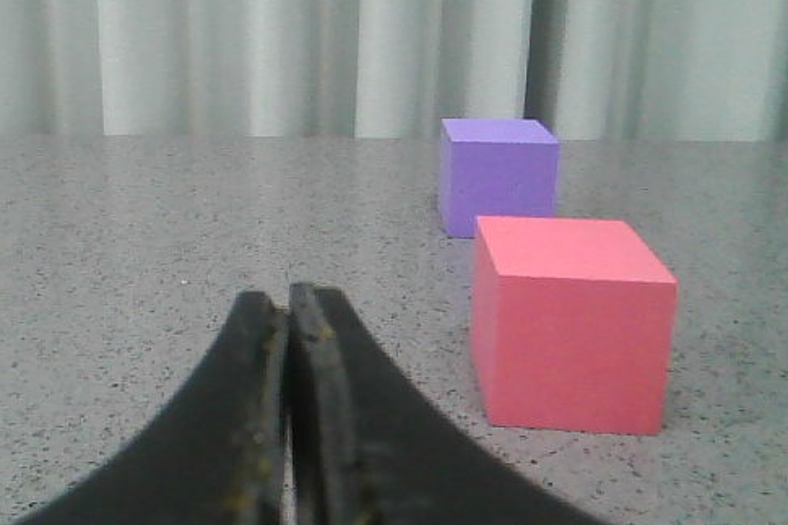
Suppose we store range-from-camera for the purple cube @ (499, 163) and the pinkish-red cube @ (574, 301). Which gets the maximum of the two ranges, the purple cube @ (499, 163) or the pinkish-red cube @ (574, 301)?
the purple cube

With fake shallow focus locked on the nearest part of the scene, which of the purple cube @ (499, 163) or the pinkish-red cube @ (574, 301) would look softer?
the purple cube

